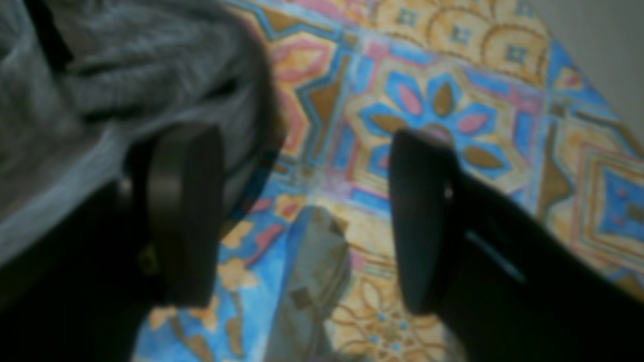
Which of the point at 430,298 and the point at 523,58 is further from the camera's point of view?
the point at 523,58

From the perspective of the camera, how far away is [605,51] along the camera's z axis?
22.8 cm

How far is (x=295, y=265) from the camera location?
183mm

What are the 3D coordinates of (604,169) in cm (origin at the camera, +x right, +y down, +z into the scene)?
(12.9, -0.5, 20.7)

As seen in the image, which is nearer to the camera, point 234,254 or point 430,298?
point 430,298

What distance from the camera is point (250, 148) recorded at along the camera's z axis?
0.19 meters

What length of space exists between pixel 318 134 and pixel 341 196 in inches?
1.25

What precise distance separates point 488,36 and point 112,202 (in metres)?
0.20

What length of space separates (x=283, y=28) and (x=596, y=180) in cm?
16.5

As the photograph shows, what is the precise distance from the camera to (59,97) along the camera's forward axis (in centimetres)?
17.4

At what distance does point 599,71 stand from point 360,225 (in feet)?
0.48

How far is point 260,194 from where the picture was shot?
0.628ft

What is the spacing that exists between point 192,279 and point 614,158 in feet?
0.67

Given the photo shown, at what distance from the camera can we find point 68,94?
0.572 feet

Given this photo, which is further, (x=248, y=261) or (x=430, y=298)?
(x=248, y=261)

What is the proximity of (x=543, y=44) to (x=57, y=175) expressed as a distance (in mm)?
235

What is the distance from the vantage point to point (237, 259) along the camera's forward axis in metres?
0.18

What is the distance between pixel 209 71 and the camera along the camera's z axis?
182mm

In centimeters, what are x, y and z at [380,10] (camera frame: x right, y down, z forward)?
(3.0, -8.8, 22.7)

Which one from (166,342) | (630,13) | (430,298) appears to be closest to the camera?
(430,298)

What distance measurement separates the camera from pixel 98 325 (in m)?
0.07

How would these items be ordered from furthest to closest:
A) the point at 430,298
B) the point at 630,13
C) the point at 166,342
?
1. the point at 630,13
2. the point at 166,342
3. the point at 430,298

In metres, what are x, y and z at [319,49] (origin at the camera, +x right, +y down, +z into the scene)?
(-0.002, -0.065, 0.217)
